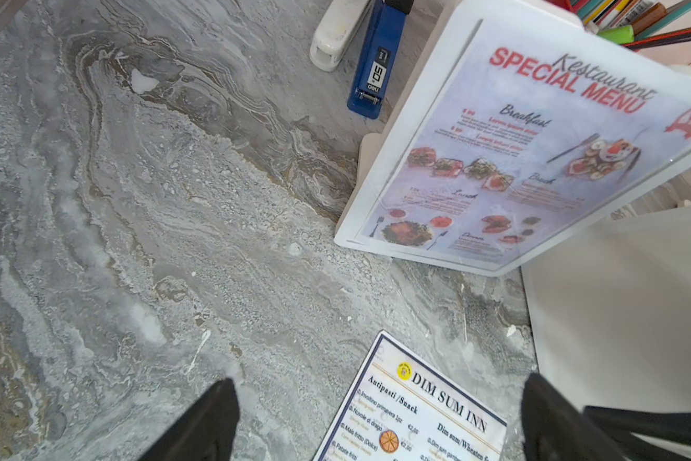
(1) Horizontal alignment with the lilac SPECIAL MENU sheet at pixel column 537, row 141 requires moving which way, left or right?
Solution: right
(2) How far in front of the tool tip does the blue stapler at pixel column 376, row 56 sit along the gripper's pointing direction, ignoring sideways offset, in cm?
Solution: 26.8
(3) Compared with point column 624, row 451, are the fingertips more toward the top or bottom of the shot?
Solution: Top
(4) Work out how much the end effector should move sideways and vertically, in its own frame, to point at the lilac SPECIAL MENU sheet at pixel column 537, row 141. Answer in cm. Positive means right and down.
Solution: 8.6, -2.5
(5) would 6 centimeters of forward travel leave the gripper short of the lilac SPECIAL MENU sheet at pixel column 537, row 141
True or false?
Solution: True
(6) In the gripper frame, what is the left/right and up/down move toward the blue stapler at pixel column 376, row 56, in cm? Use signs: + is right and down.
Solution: -0.2, -4.7
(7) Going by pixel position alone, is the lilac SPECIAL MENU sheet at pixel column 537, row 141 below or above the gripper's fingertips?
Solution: Above
